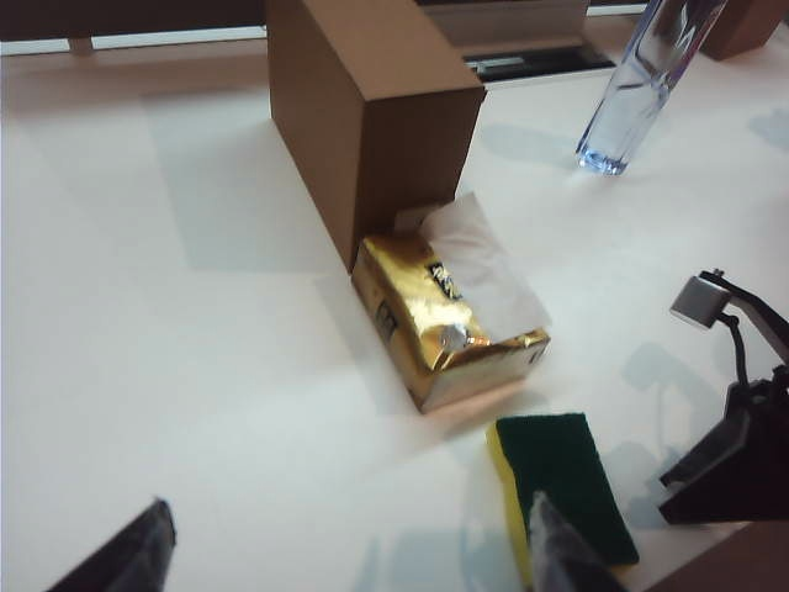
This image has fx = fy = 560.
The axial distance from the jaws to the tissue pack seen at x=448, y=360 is 246 mm.
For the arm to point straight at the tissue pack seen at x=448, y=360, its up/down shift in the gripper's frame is 142 mm down.
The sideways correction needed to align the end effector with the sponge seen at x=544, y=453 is 102 mm to the right.
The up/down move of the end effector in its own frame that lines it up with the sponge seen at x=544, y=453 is 198 mm down.
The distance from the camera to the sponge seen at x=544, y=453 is 381 mm.
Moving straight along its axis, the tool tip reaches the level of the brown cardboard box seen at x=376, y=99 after 307 mm.
